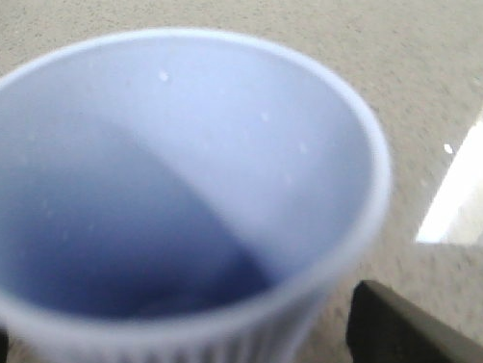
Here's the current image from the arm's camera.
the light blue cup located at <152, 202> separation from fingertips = 39 mm
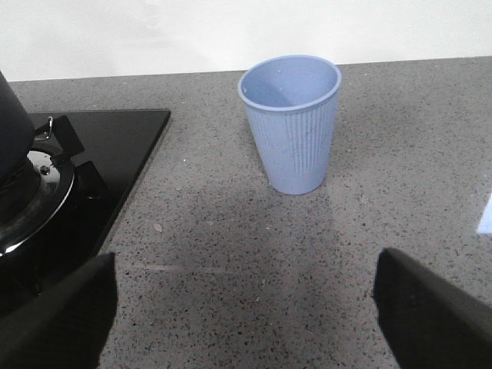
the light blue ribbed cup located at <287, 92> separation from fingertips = 252 mm
